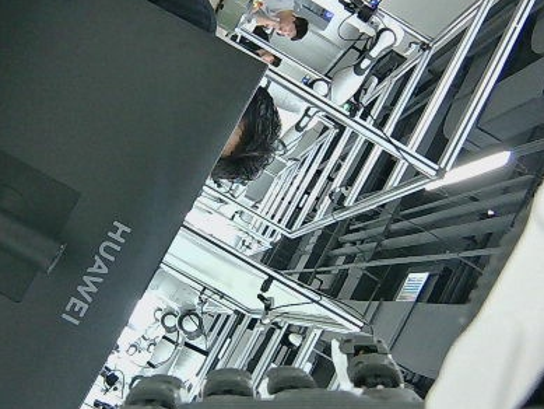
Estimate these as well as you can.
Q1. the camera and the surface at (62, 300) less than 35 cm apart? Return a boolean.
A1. False

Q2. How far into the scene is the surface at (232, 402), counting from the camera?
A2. 16.5 cm

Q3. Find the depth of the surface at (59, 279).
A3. 61.0 cm

